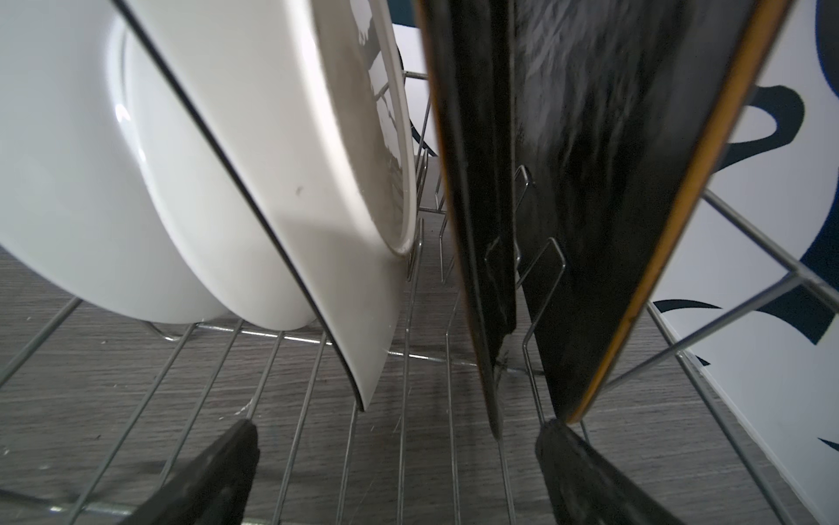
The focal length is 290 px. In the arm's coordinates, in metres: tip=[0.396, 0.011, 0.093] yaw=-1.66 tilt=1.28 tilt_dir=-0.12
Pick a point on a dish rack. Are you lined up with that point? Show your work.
Dish rack: pixel (85, 505)
Spot straight below the gripper: (382, 494)
Offset right in the picture: about -0.135 m
Offset up in the picture: about -0.006 m
Picture right, in the arm's axes = (cos(yaw), sin(yaw)) = (cos(-1.66), sin(-1.66)) = (-0.089, -0.996)
Picture up, in the arm's axes = (-sin(yaw), cos(yaw)) = (0.996, -0.089)
Move = offset right * picture right + offset up * picture up = -0.135 * (-0.089, -0.996) + (-0.006) * (0.996, -0.089) = (0.006, 0.135) m
New position = tip + move = (0.396, 0.011) + (0.006, 0.135) = (0.402, 0.146) m
Distance to move = sqrt(0.006^2 + 0.135^2) = 0.135 m
Lined up (within 0.02 m)? 0.135 >= 0.02, so no
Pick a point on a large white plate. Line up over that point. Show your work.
Large white plate: pixel (83, 230)
Spot straight below the gripper: (382, 494)
Offset right in the picture: about -0.113 m
Offset up in the picture: about 0.049 m
Picture right, in the arm's axes = (cos(yaw), sin(yaw)) = (cos(-1.66), sin(-1.66)) = (-0.089, -0.996)
Picture up, in the arm's axes = (-sin(yaw), cos(yaw)) = (0.996, -0.089)
Move = offset right * picture right + offset up * picture up = -0.113 * (-0.089, -0.996) + 0.049 * (0.996, -0.089) = (0.059, 0.108) m
New position = tip + move = (0.396, 0.011) + (0.059, 0.108) = (0.455, 0.119) m
Distance to move = sqrt(0.059^2 + 0.108^2) = 0.123 m
Lined up before the move (within 0.02 m)? 0.123 >= 0.02, so no
